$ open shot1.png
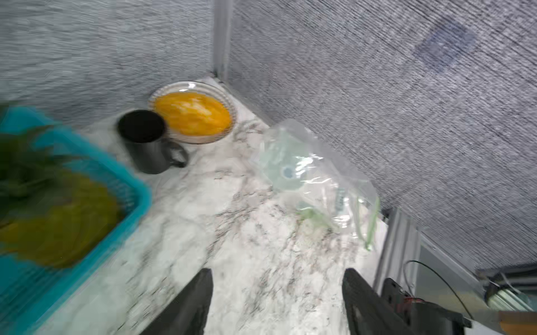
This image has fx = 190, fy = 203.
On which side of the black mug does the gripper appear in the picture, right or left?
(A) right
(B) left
A
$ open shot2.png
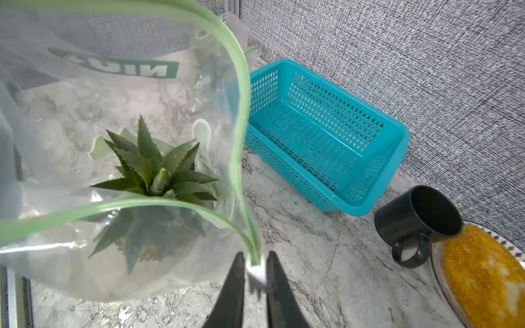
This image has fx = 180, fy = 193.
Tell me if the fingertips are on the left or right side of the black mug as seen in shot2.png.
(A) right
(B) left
B
